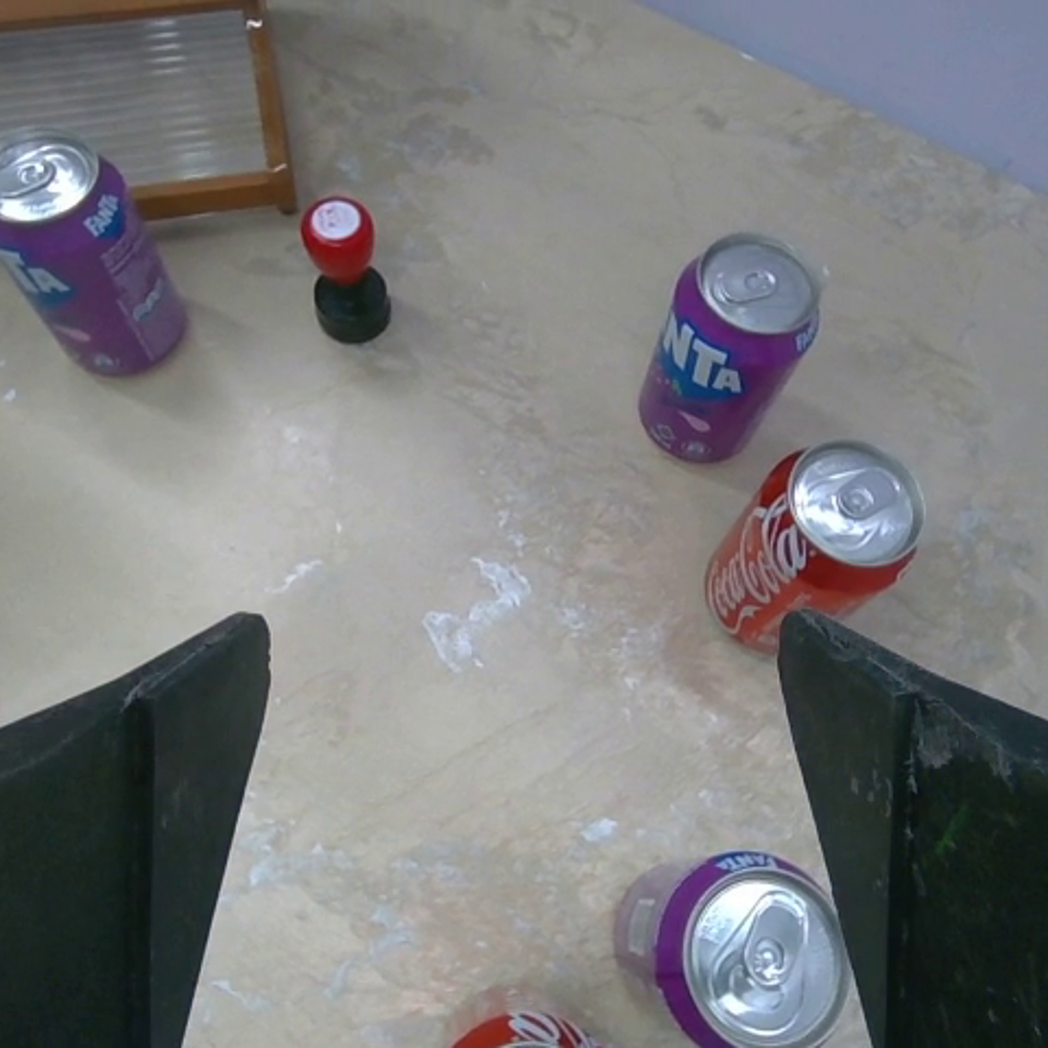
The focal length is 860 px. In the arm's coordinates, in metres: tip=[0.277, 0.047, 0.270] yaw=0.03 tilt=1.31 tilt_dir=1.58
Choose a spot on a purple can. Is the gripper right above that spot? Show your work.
Purple can: at (730, 933)
Going straight down, the gripper lands at: (495, 804)
Error right in the picture ≈ 0.072 m
Error up in the picture ≈ -0.052 m
Picture right, in the arm's axes = (cos(yaw), sin(yaw)) = (cos(0.03), sin(0.03)) = (1.000, 0.030)
Picture up, in the arm's axes = (-sin(yaw), cos(yaw)) = (-0.030, 1.000)
Move = error right × picture right + error up × picture up = 0.072 × (1.000, 0.030) + (-0.052) × (-0.030, 1.000) = (0.074, -0.050) m
Target = tip + move = (0.277, 0.047) + (0.074, -0.050) = (0.351, -0.003) m
Distance to move = √(0.074² + (-0.050)²) = 0.089 m
Lined up (within 0.02 m)? 0.089 ≥ 0.02, so no
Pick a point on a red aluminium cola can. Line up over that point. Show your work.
Red aluminium cola can: at (824, 540)
Going straight down, the gripper lands at: (495, 804)
Error right in the picture ≈ 0.119 m
Error up in the picture ≈ 0.081 m
Picture right, in the arm's axes = (cos(yaw), sin(yaw)) = (cos(0.03), sin(0.03)) = (1.000, 0.030)
Picture up, in the arm's axes = (-sin(yaw), cos(yaw)) = (-0.030, 1.000)
Move = error right × picture right + error up × picture up = 0.119 × (1.000, 0.030) + 0.081 × (-0.030, 1.000) = (0.117, 0.085) m
Target = tip + move = (0.277, 0.047) + (0.117, 0.085) = (0.394, 0.132) m
Distance to move = √(0.117² + 0.085²) = 0.145 m
Lined up already (within 0.02 m)? 0.145 ≥ 0.02, so no
